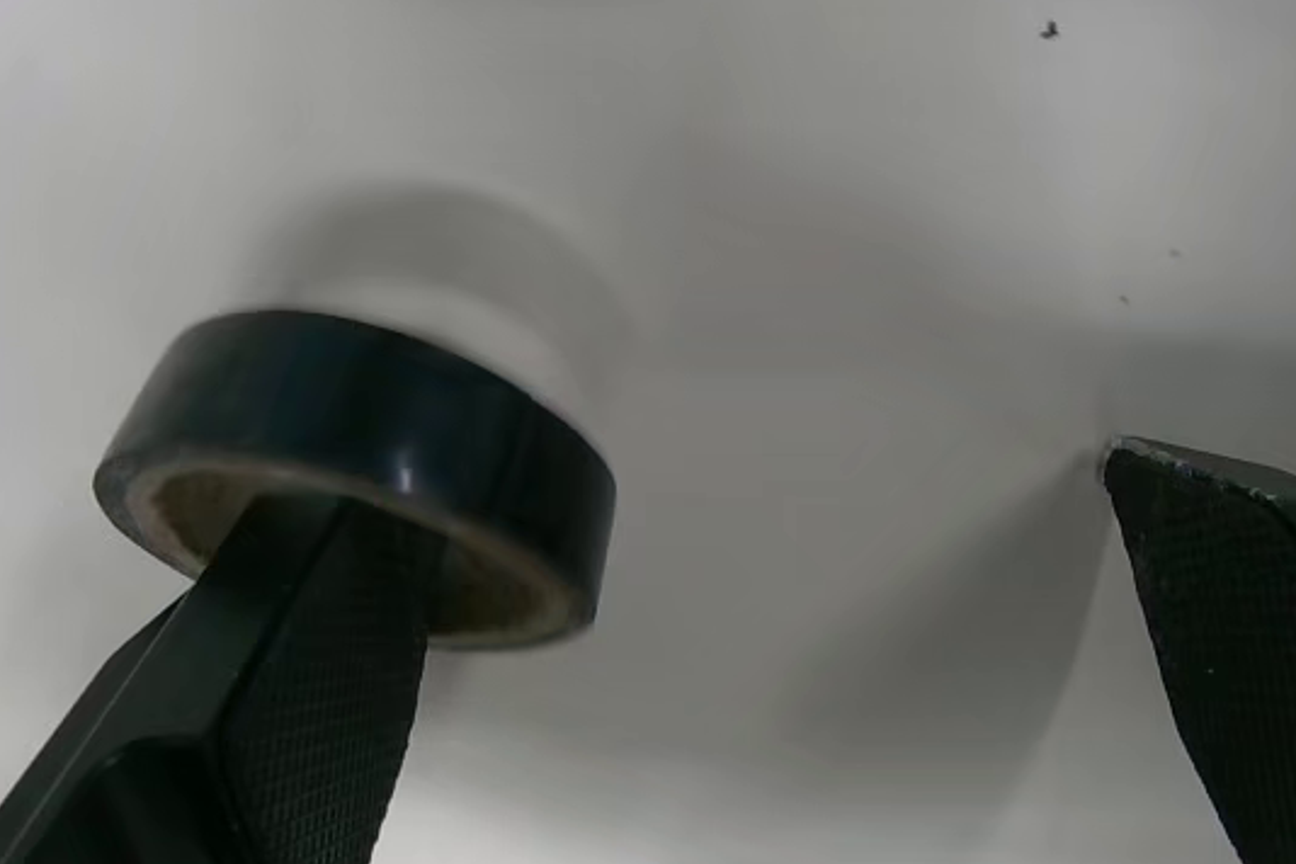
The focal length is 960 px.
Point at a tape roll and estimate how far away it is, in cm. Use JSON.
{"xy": [404, 445], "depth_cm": 7.1}
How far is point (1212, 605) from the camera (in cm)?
8.1
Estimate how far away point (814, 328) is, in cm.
9.7
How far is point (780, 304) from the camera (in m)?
0.097
